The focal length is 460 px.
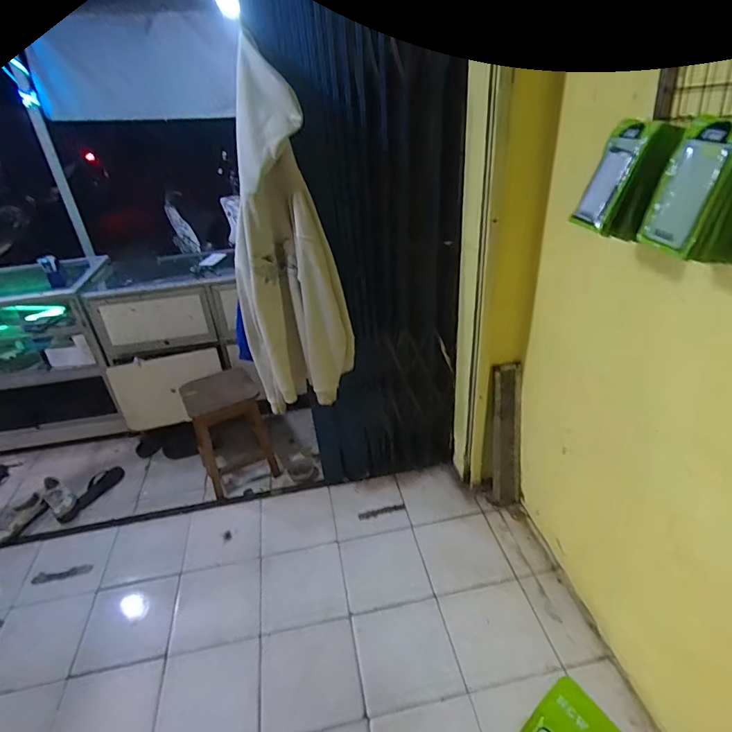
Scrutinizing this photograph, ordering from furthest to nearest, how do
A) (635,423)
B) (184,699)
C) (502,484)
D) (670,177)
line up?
(502,484) → (184,699) → (635,423) → (670,177)

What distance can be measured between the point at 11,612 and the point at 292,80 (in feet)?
6.719

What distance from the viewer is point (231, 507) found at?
6.676 feet

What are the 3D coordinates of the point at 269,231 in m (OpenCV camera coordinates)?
(-0.284, -0.397, 1.358)

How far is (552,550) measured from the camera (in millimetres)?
1759

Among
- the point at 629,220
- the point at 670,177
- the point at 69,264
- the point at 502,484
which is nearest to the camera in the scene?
the point at 670,177

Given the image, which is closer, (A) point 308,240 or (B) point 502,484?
(A) point 308,240

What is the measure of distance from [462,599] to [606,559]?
50.1cm

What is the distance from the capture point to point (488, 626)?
155.1 cm

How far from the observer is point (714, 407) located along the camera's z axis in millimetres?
973

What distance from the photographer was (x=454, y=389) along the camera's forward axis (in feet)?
6.455

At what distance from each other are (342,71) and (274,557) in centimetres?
166.2

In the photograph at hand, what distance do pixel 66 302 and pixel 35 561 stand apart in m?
1.060

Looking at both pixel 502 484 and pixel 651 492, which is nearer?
pixel 651 492

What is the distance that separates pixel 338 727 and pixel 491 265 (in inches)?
57.44

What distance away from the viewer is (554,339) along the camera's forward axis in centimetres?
147.1

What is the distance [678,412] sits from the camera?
1.064m

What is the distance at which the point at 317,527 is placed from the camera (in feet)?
6.263

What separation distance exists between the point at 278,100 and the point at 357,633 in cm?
161.7

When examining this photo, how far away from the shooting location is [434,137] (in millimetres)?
1455

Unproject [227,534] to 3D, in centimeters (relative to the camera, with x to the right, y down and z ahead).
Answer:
(-56.8, 69.0, 188.7)

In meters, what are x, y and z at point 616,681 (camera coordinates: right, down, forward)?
(0.746, 0.938, 1.374)

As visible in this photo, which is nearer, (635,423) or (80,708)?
(635,423)
